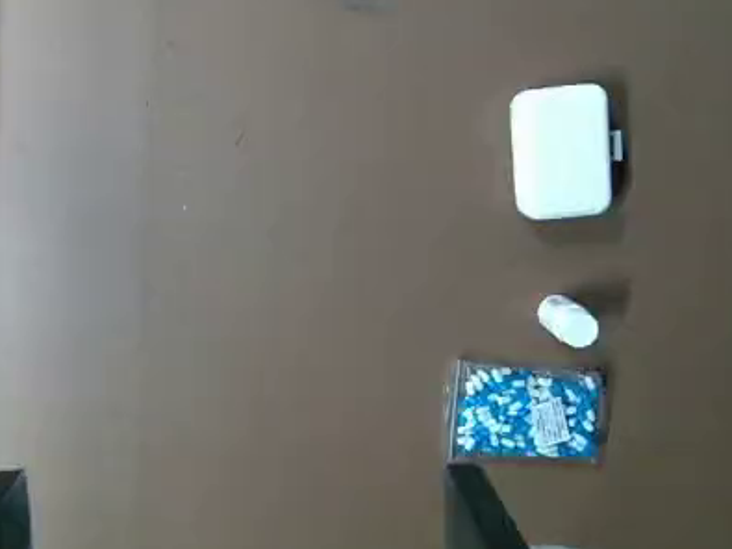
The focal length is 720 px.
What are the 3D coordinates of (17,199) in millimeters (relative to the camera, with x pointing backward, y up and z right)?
(-593, 65, -304)

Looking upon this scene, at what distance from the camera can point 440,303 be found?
65.5cm

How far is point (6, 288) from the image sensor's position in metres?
0.608

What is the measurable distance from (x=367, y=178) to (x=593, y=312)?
9.33 inches

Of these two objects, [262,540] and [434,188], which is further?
[262,540]

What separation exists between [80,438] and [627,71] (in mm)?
584

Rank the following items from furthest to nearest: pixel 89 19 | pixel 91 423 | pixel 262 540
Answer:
pixel 262 540 → pixel 91 423 → pixel 89 19

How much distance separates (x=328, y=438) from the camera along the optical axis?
0.671 metres

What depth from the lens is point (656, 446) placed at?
70.7cm

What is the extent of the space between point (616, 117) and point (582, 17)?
0.297 ft

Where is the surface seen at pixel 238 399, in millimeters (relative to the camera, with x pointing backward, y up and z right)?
(-653, -113, -117)

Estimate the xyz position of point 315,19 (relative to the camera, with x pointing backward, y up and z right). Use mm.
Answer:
(-591, 215, -42)

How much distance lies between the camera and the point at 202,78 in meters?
0.590

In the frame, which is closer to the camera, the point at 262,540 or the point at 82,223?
the point at 82,223

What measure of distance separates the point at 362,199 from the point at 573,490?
0.338 m

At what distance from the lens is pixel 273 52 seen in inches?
23.32

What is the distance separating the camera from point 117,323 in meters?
0.626

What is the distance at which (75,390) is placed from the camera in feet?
2.081

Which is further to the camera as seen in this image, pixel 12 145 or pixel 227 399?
pixel 227 399

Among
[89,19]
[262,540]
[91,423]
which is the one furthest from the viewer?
[262,540]

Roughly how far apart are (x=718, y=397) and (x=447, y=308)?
26.5 centimetres

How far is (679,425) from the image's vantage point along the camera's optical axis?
0.705 m

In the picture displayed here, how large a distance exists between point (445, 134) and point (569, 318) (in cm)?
18.6
